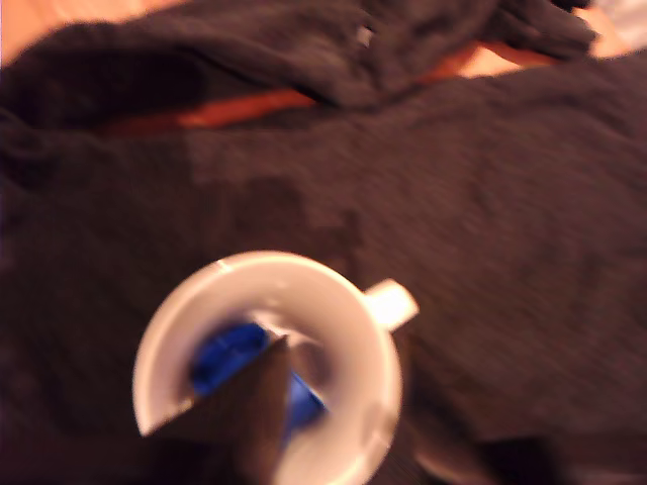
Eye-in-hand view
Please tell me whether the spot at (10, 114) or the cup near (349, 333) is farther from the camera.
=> the spot at (10, 114)
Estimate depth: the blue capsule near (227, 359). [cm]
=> 17.9 centimeters
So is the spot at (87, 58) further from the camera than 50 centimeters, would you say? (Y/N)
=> N
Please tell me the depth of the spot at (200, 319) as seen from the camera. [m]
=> 0.166 meters
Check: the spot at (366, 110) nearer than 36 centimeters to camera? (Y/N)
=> Y
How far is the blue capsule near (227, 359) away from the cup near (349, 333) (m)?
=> 0.049 meters
